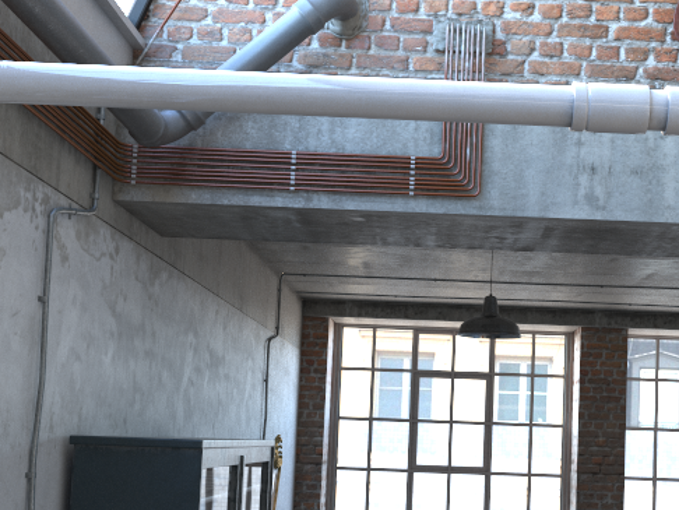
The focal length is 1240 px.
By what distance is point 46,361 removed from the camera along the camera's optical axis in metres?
5.22

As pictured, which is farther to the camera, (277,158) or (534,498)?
(534,498)

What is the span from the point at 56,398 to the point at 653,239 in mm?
3100

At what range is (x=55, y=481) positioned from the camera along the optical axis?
17.6 feet

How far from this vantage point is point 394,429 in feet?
48.9

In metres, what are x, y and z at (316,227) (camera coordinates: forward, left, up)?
(6.60, 0.12, 0.15)

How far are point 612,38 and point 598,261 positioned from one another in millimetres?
4473

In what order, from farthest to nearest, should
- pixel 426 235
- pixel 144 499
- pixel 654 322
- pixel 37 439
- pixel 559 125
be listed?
1. pixel 654 322
2. pixel 426 235
3. pixel 144 499
4. pixel 37 439
5. pixel 559 125

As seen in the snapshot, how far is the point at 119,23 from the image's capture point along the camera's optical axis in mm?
5958

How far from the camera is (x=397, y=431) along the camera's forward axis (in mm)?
14895

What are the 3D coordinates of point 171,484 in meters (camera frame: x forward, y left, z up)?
(5.38, 0.72, -0.98)

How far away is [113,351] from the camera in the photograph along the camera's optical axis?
6.25 metres

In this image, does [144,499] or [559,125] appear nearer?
[559,125]

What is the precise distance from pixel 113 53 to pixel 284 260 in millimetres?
5438

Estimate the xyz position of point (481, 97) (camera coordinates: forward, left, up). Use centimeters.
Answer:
(280, -32, 36)

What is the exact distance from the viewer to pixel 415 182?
6001 millimetres

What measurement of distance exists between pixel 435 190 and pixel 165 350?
2188 mm

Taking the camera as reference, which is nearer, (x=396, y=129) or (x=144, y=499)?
(x=144, y=499)

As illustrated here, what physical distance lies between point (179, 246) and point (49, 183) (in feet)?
8.20

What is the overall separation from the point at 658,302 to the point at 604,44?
24.2 feet

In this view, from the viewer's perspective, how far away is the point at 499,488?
1470 cm

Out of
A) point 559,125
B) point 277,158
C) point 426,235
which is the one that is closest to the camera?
point 559,125

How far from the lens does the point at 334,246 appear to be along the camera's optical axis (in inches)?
407
